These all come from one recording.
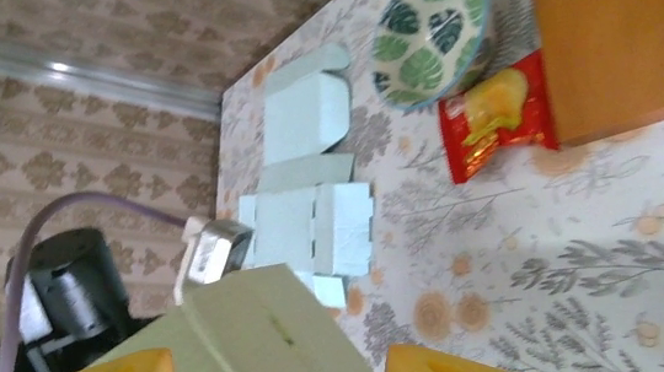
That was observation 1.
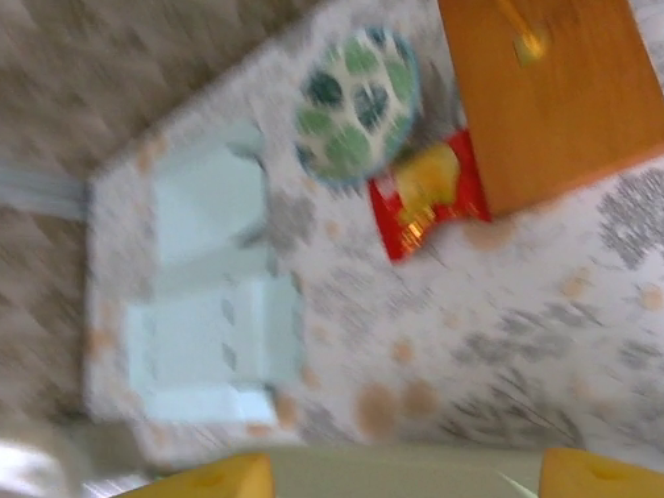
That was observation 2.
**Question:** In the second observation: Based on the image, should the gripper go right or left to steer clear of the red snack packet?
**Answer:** left

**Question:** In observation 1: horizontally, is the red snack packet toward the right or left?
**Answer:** right

